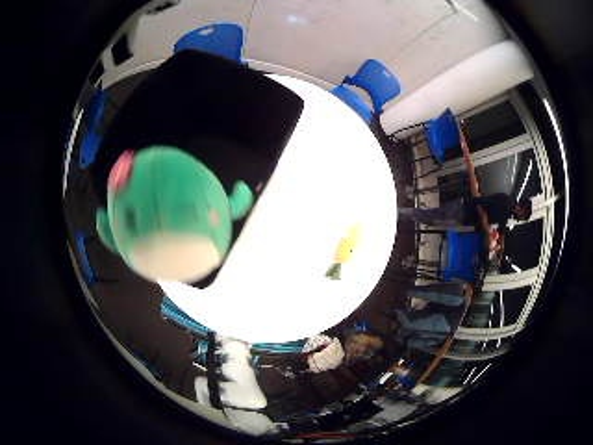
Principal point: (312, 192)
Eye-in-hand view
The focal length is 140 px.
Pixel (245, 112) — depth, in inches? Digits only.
9.9

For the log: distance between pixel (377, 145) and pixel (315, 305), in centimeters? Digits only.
78.9

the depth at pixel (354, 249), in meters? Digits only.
0.511

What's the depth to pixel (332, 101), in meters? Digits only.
0.629

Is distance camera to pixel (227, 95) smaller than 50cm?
yes

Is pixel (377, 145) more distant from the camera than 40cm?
yes

